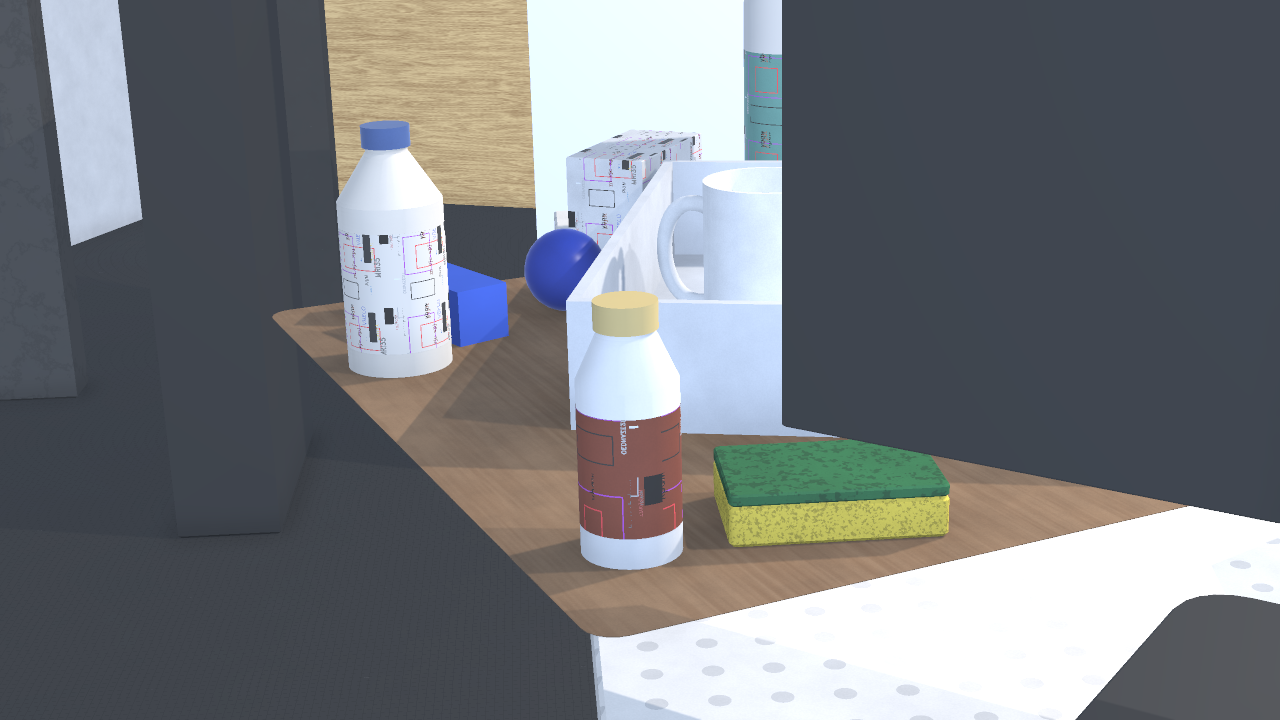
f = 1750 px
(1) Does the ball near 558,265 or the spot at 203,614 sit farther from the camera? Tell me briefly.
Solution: The spot at 203,614.
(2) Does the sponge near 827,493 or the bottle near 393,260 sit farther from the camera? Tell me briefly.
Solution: The bottle.
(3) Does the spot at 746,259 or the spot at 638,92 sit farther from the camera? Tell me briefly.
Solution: The spot at 638,92.
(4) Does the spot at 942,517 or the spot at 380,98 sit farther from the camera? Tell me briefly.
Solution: The spot at 380,98.
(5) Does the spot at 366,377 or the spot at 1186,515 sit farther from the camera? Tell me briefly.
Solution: The spot at 366,377.
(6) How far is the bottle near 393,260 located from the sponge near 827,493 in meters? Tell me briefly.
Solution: They're about 0.362 m apart.
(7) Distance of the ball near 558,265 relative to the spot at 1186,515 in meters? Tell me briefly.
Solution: 0.485 m
